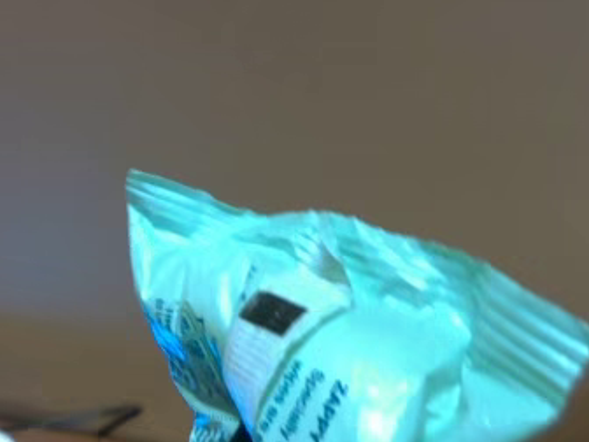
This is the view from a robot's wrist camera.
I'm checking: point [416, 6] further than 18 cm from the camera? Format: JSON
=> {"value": true}
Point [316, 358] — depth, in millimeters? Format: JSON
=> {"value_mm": 80}
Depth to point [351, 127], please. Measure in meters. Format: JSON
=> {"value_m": 0.283}
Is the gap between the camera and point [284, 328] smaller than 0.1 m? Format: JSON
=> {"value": true}
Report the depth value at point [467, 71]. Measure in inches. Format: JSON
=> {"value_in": 10.3}
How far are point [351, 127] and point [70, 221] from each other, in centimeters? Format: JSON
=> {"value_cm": 16.7}
